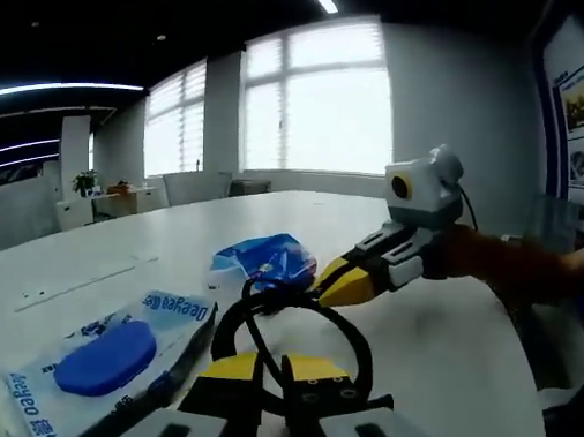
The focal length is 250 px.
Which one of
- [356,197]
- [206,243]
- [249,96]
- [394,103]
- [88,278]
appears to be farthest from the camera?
[249,96]

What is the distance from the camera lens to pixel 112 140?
14.774 ft

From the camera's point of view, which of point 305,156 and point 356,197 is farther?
point 305,156

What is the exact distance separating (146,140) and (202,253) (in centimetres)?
459.0

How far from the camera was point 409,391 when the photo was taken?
13.9 centimetres

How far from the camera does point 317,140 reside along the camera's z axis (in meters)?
2.39

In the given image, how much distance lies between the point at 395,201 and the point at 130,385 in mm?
290

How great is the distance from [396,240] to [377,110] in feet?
7.24

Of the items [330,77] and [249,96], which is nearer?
[330,77]

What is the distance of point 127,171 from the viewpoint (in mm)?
4276

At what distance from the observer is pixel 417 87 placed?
1.78 m

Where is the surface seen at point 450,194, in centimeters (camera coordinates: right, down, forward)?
(14.8, -2.6, 19.3)

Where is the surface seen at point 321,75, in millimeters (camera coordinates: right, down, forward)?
(324, -1509, 2243)

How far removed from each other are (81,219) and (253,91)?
2.68 m

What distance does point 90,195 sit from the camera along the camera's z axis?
245.9cm

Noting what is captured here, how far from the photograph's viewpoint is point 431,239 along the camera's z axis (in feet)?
0.65

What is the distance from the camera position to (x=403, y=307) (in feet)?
0.87

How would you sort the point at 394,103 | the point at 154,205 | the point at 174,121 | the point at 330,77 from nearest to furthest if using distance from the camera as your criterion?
the point at 394,103 → the point at 330,77 → the point at 154,205 → the point at 174,121

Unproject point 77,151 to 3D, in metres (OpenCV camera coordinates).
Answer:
(-4.779, -1.685, 3.793)

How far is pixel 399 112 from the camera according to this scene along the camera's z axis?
1.91 metres

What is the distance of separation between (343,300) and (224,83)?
3.31 m

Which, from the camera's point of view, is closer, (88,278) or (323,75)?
(88,278)

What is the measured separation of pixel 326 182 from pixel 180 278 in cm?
216.2
